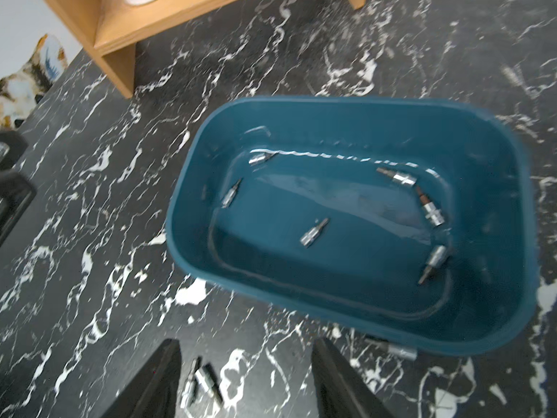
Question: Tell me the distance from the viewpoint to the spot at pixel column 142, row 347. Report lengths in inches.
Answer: 8.9in.

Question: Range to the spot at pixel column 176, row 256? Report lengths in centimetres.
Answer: 18.4cm.

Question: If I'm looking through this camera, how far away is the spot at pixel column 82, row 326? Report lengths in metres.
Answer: 0.241m.

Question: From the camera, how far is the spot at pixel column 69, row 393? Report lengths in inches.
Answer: 8.6in.

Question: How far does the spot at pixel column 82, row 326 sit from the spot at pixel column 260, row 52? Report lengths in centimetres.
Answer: 39.9cm.

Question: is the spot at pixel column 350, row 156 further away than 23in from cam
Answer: No.

